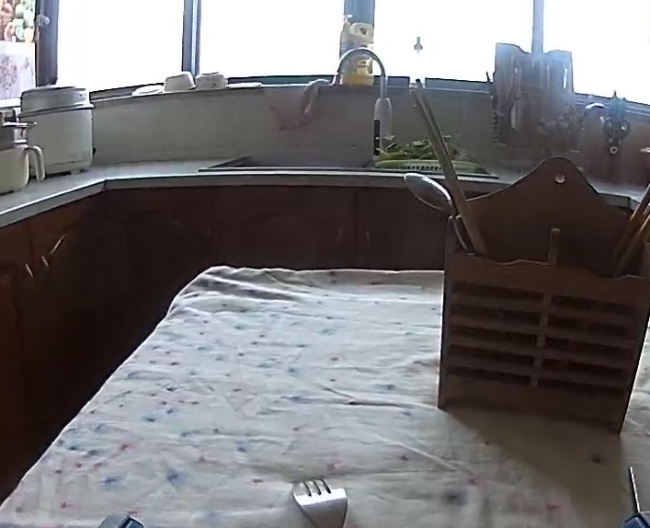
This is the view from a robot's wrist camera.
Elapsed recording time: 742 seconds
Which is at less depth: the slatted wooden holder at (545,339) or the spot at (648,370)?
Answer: slatted wooden holder at (545,339)
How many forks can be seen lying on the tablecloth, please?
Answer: One fork
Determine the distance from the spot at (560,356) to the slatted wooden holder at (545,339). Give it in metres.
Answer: 0.016
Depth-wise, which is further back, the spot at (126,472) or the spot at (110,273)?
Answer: spot at (110,273)
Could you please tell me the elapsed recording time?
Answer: 742 seconds
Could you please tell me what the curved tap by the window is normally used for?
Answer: Running water into the sink
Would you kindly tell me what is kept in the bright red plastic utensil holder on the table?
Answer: The holder is brown and wooden, not red plastic; it has a spoon and chopstick-like sticks in it.
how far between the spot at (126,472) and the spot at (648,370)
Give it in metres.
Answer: 0.444
